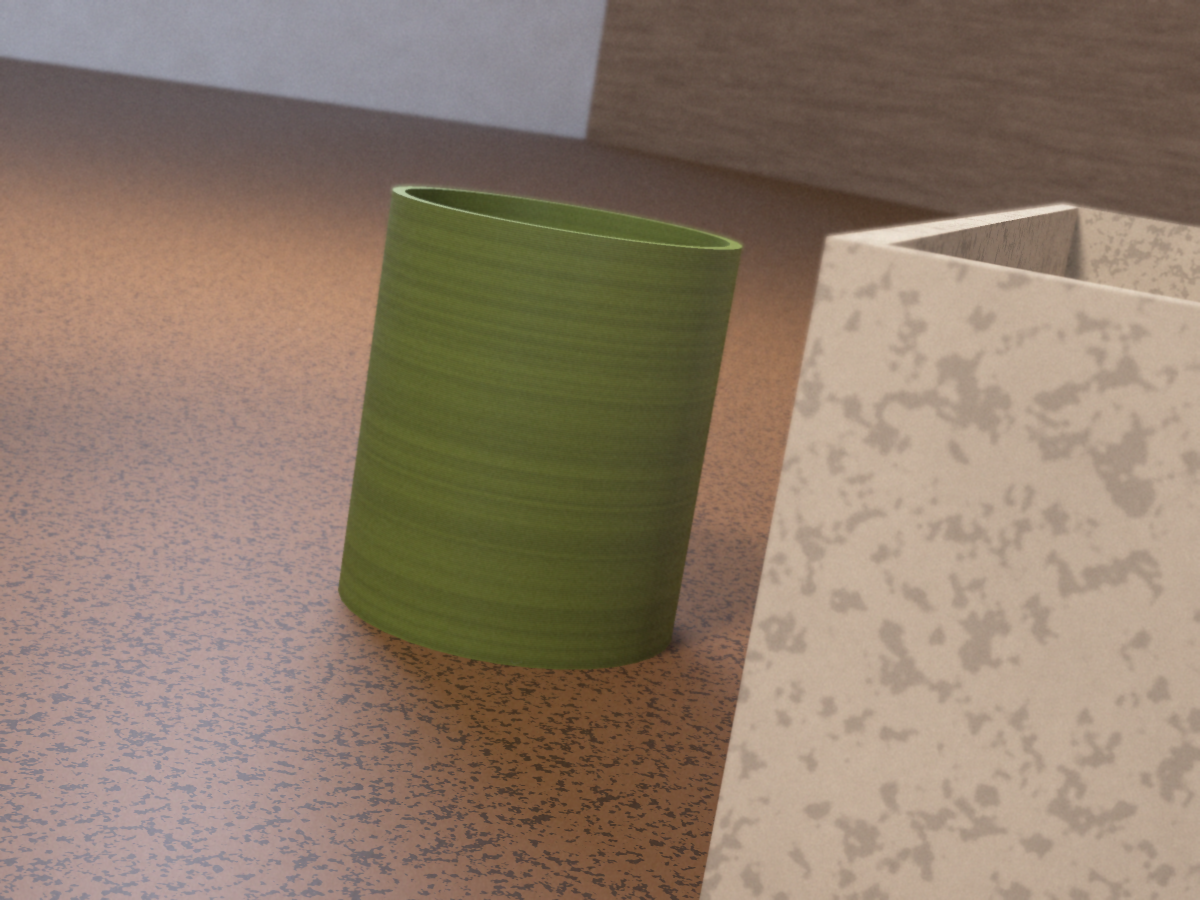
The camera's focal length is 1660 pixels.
Please tell me the depth of the mug at x=533, y=428 as seen from the camera. A rough figure will do.

approx. 0.37 meters

If you measured from the camera, would pixel x=622, y=394 or pixel x=1148, y=287 be closer?

pixel x=622, y=394

Is it pixel x=1077, y=4 or pixel x=1087, y=858 that's farther from the camera?

pixel x=1077, y=4

how far away is pixel x=713, y=754 from pixel x=1148, y=287
A rough figure will do.

approx. 0.25 meters

So how far away from us is pixel x=946, y=584 in this picture? A rough figure will do.

approx. 0.17 meters

Distance from camera to pixel x=713, y=754: does it exceed 0.7 meters? Reply YES or NO.

NO

What's the distance to pixel x=153, y=606 from the camera position? A rough figure will do.

approx. 0.38 meters

